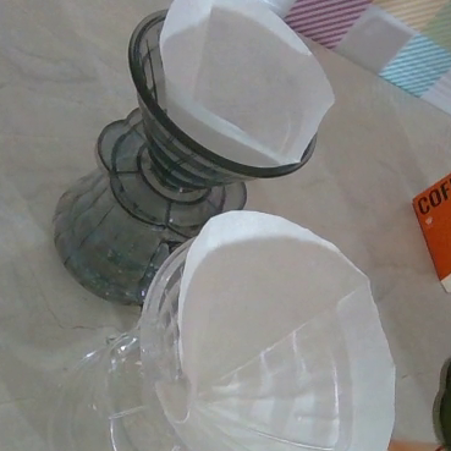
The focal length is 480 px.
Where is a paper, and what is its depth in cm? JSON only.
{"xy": [248, 91], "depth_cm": 26.6}
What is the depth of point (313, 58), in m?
0.261
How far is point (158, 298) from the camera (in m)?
0.165
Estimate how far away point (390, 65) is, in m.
0.703
